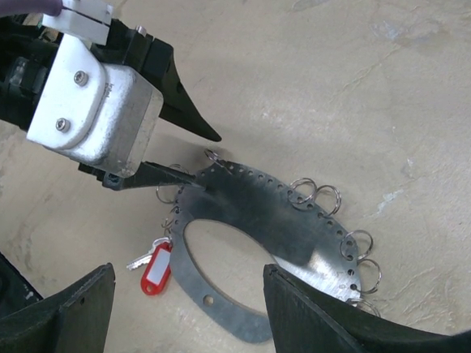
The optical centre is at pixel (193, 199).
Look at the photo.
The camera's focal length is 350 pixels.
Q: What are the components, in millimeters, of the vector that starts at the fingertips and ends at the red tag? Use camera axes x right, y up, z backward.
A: -29, -29, -166
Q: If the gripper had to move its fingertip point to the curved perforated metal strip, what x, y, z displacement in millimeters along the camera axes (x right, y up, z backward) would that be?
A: 44, 34, -146
